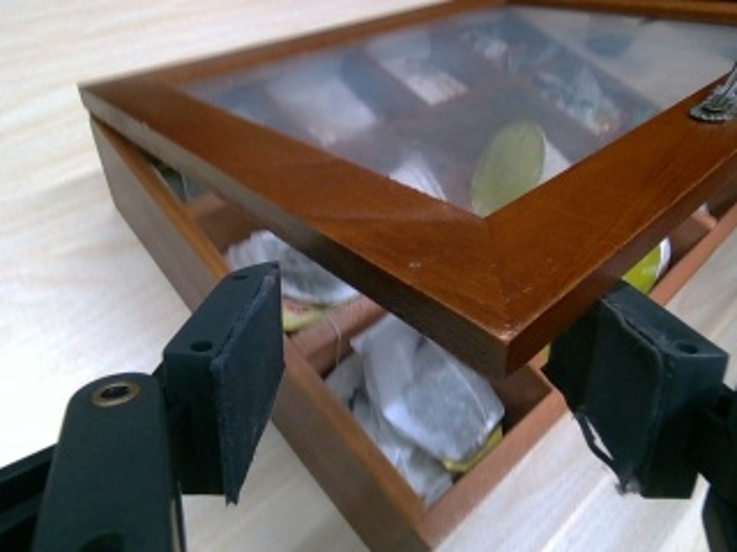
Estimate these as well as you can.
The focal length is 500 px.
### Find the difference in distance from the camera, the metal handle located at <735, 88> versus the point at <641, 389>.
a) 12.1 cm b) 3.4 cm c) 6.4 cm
c

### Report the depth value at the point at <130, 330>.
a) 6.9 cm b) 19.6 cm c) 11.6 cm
b

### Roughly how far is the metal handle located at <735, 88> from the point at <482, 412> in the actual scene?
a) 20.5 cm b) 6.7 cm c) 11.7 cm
c

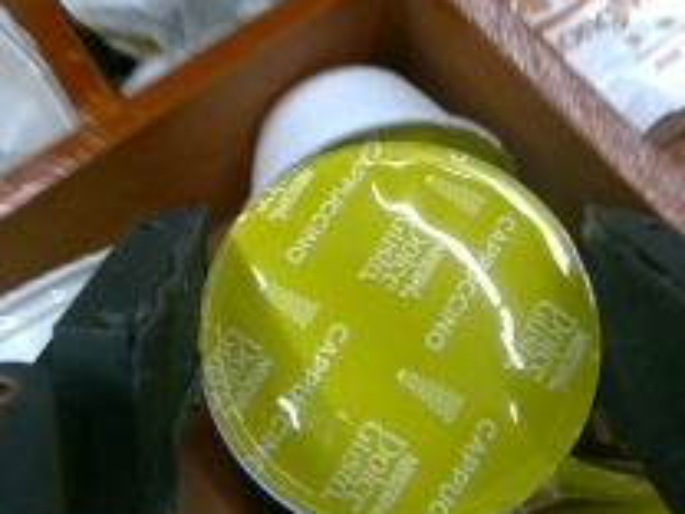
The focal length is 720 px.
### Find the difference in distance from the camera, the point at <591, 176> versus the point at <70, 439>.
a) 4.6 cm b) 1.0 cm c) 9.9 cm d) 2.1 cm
a

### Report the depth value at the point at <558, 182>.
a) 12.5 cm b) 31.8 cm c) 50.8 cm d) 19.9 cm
a

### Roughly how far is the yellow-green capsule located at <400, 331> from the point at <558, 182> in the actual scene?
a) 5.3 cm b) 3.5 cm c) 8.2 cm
a

